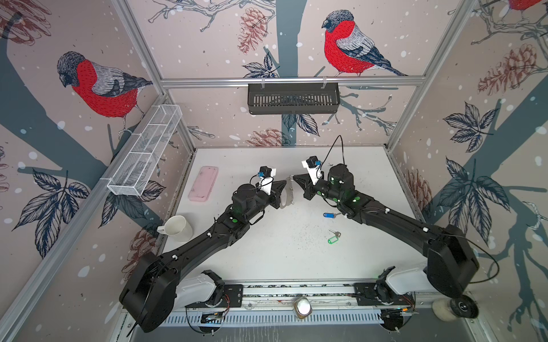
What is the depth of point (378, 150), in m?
1.226
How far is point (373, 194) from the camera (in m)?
1.033
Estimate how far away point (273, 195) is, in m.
0.675
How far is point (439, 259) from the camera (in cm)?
41.8
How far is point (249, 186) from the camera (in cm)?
61.9
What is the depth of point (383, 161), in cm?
117.1
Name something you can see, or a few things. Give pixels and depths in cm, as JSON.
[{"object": "green tagged key", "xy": [333, 239], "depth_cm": 88.3}, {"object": "pink plastic case", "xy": [201, 191], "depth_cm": 103.0}, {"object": "white paper cup", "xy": [176, 224], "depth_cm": 82.8}, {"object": "white wire mesh shelf", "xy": [154, 133], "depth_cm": 87.9}]
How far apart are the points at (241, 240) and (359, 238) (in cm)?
50.5
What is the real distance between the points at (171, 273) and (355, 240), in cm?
71.6
